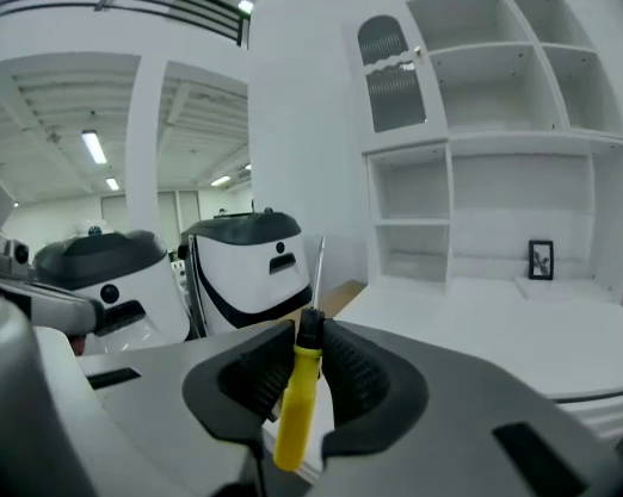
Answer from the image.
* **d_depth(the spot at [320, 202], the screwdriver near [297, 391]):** 102.9 cm
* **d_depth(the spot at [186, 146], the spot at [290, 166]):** 170.9 cm
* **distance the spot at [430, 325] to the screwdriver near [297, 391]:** 48.7 cm
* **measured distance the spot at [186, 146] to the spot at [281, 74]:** 308.6 cm
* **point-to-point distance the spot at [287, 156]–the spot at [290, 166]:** 8.8 cm
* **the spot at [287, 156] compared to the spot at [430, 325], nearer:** the spot at [430, 325]
